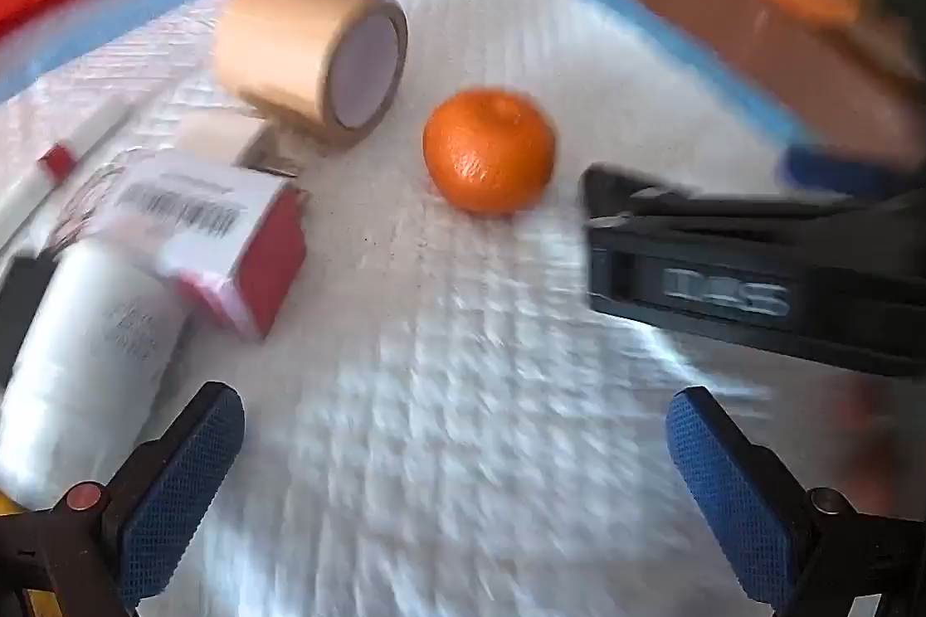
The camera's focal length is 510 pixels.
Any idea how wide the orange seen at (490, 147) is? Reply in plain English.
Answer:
Something like 0.042 metres.
